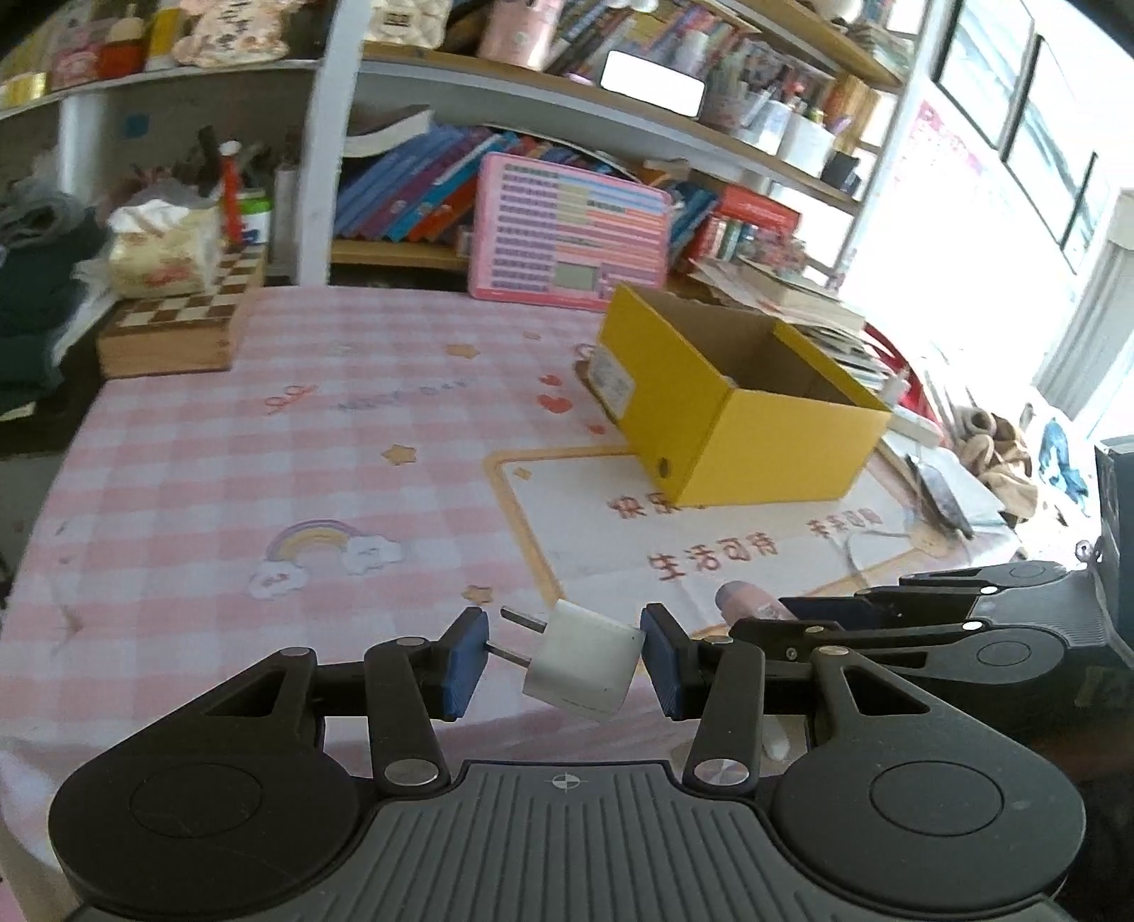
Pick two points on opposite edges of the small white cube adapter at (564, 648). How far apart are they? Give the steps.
Physical size ≈ 2.8 cm
Opposite edges: (545, 701), (581, 607)
Size in the image = √((581 − 545)² + (701 − 607)²) = 101 px
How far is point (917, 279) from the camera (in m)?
1.405
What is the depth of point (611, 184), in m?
0.707
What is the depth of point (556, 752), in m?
0.274
